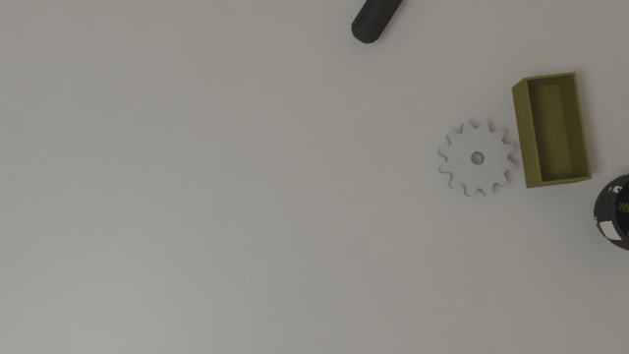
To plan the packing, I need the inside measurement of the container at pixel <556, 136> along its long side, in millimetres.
70

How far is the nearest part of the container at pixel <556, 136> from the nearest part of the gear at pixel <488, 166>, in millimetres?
7

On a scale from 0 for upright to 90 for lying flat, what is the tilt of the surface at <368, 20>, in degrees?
82

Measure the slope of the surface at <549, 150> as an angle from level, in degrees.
0

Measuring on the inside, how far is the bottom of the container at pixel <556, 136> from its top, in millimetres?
28

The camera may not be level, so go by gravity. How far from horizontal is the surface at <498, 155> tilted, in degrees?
0

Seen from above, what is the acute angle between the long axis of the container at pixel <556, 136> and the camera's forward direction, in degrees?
7

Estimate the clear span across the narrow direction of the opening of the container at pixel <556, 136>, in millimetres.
32

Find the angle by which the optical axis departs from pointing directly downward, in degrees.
6

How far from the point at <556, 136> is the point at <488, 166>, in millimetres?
56

